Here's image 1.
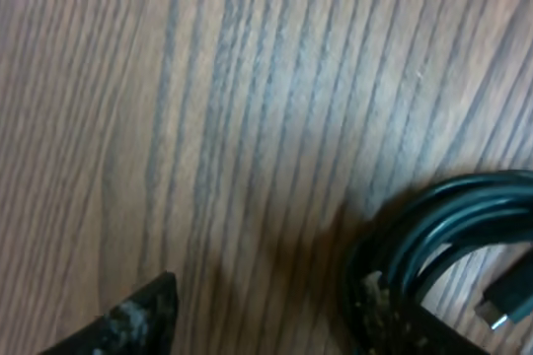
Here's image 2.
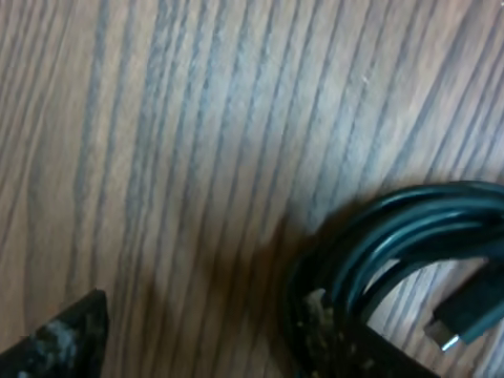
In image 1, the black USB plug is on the right.
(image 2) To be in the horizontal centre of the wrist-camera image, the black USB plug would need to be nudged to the left.
